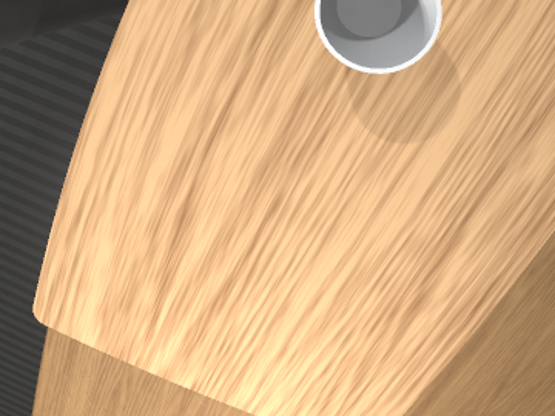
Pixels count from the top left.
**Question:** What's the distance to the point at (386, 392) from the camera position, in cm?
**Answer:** 52.3 cm

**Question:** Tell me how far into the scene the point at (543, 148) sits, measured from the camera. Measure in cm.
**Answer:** 40.6 cm

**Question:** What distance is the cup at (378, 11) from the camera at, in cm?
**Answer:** 37.4 cm

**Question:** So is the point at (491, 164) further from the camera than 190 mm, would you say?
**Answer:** yes

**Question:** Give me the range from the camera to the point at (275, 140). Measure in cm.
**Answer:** 42.5 cm

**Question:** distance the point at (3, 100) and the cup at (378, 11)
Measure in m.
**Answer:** 1.202 m

